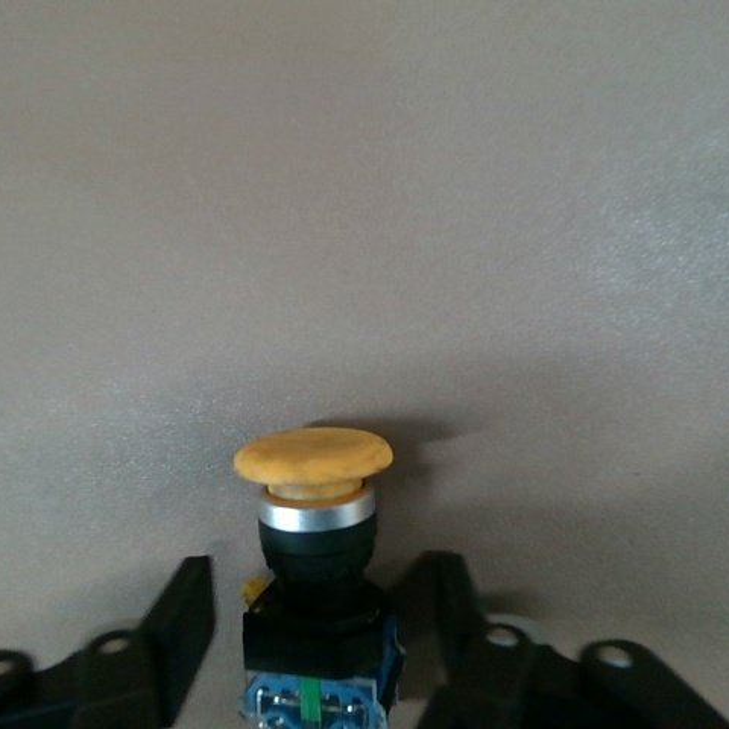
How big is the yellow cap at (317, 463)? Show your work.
True size ≈ 3.8 cm
Opposite edges: (234, 463), (389, 463)
Size in pixels = 389 - 234 = 155 px
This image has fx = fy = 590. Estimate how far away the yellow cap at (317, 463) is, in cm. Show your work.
Distance = focal length × true size / size in pixels = 590 × 3.8 / 155 = 14.5 cm
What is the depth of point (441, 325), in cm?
15.4
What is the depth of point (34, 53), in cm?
18.3
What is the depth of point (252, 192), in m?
0.166
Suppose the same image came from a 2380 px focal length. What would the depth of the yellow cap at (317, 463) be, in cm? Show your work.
Distance = focal length × true size / size in pixels = 2380 × 3.8 / 155 = 58.3 cm
